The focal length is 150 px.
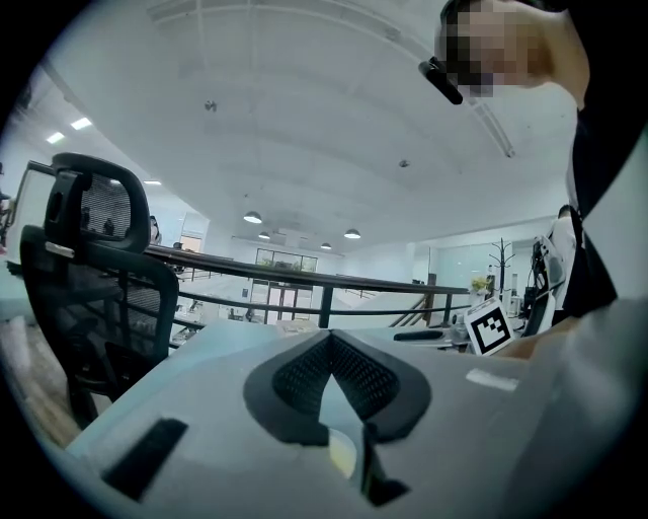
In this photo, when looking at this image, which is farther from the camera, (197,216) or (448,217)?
(197,216)

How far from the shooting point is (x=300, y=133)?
2547 millimetres

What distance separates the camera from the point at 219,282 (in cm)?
494.4

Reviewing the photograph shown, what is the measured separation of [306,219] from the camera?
19.388ft

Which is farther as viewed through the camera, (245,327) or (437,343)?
(245,327)

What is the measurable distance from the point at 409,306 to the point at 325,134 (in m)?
4.004

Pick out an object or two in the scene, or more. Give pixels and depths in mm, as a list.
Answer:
- black metal railing (324,295): 955 mm

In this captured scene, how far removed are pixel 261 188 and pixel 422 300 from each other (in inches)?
223.53

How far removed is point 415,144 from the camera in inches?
92.46

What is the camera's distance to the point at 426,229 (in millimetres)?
3749

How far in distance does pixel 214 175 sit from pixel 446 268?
772.4cm

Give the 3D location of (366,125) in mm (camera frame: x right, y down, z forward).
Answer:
(671, -2358, 2200)

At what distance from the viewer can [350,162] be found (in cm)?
325.3

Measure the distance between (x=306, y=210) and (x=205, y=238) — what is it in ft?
12.163

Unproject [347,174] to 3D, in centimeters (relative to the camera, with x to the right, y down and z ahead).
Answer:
(50.4, -214.1, 369.8)

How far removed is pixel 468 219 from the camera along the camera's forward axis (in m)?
2.626

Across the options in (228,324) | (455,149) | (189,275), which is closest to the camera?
(228,324)

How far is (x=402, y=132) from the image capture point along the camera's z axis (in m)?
2.170
